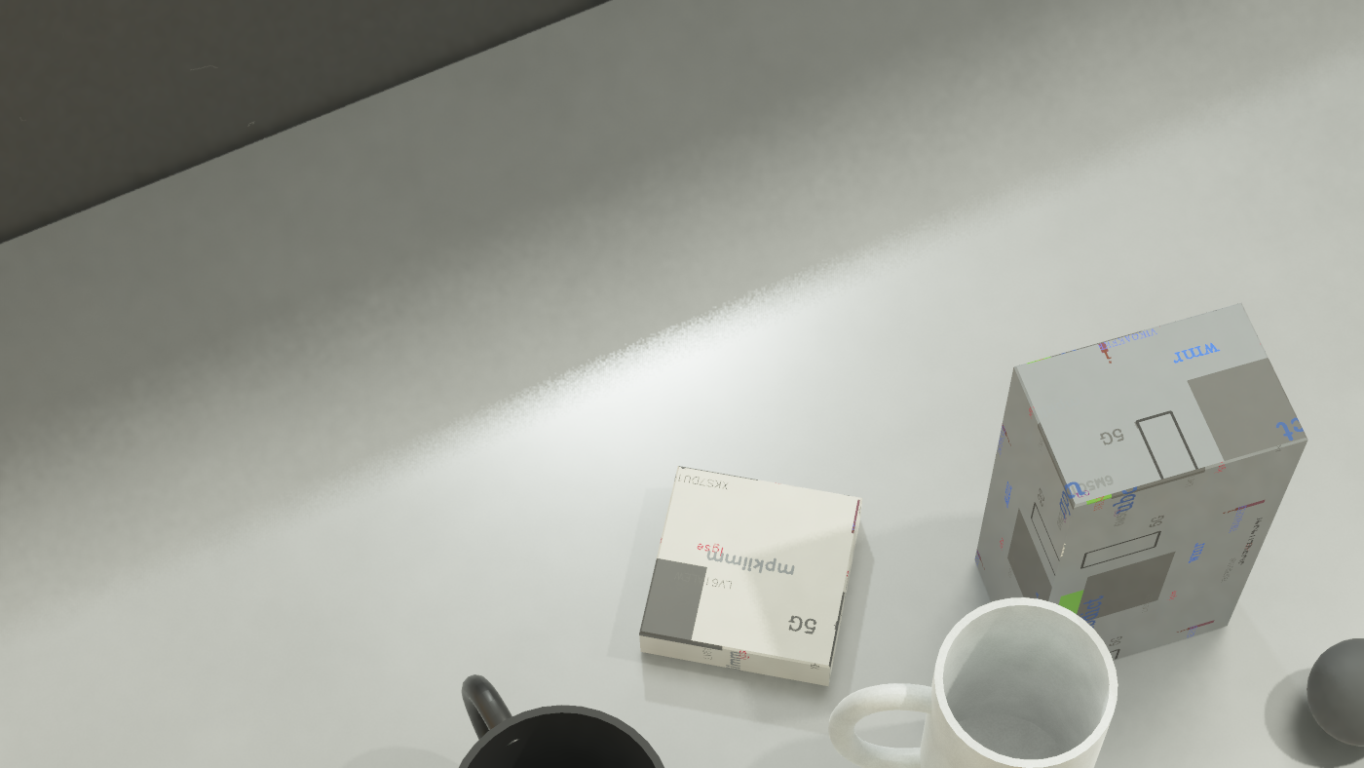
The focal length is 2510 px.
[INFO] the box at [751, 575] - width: 79 mm.
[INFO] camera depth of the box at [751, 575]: 1028 mm.
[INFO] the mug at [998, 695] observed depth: 998 mm.
